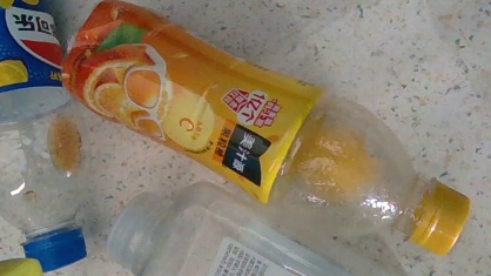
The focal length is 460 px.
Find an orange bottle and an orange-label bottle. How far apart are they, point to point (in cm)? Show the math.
Orange bottle: pixel (301, 147), depth ≈ 19.7 cm
Orange-label bottle: pixel (139, 69), depth ≈ 21.7 cm
Difference in the image plane ≈ 8.3 cm
Depth difference = 21.7 - 19.7 = 2.0 cm
Distance = √(difference in the image plane² + depth difference²) = √(8.3² + 2.0²) = 8.5 cm
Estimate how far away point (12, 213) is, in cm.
24.1
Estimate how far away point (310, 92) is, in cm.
21.1
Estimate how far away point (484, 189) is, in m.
0.233
